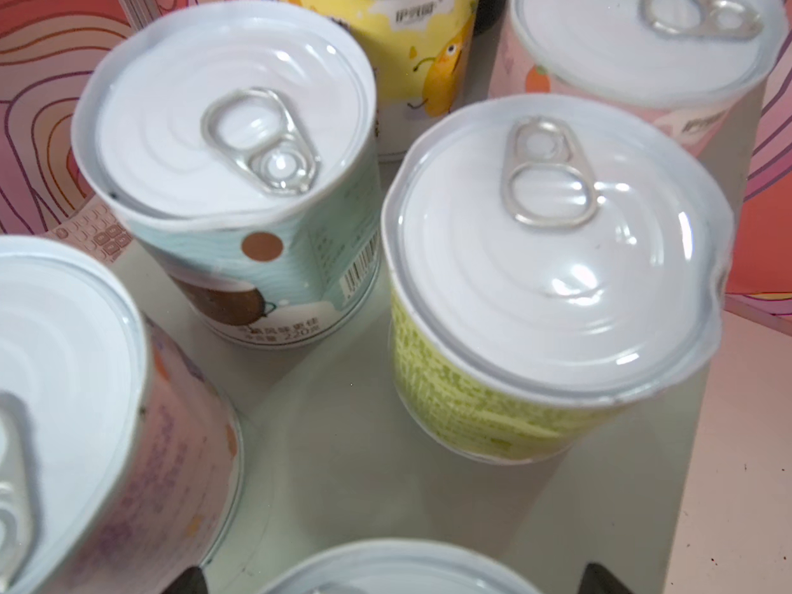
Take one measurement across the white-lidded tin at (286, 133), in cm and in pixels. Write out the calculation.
Real size ≈ 7.1 cm
Edge pixels: (151, 251), (367, 63)
Apparent size = √((367 − 151)² + (251 − 63)²) = 286 px
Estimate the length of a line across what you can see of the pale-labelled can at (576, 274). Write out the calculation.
Real size ≈ 7.1 cm
Edge pixels: (393, 288), (728, 263)
Apparent size = √((728 − 393)² + (288 − 263)²) = 336 px
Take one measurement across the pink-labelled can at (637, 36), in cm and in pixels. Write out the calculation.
Real size ≈ 7.1 cm
Edge pixels: (509, 1), (768, 72)
Apparent size = √((768 − 509)² + (72 − 1)²) = 269 px
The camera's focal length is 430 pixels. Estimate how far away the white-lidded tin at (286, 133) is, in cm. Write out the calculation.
Distance from the camera = focal length × real size / apparent size = 430 × 7.1 / 286 = 10.7 cm
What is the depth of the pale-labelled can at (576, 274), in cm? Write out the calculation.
Distance from the camera = focal length × real size / apparent size = 430 × 7.1 / 336 = 9.1 cm
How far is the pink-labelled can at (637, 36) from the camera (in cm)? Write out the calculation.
Distance from the camera = focal length × real size / apparent size = 430 × 7.1 / 269 = 11.3 cm
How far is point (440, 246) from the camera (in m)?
0.09
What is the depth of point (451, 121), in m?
0.10
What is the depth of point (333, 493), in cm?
13.2
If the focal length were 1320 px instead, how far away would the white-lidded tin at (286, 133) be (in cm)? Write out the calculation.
Distance from the camera = focal length × real size / apparent size = 1320 × 7.1 / 286 = 32.8 cm
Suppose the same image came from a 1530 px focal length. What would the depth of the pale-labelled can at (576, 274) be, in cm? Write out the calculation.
Distance from the camera = focal length × real size / apparent size = 1530 × 7.1 / 336 = 32.3 cm
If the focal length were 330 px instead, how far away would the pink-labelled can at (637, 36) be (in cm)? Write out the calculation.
Distance from the camera = focal length × real size / apparent size = 330 × 7.1 / 269 = 8.7 cm
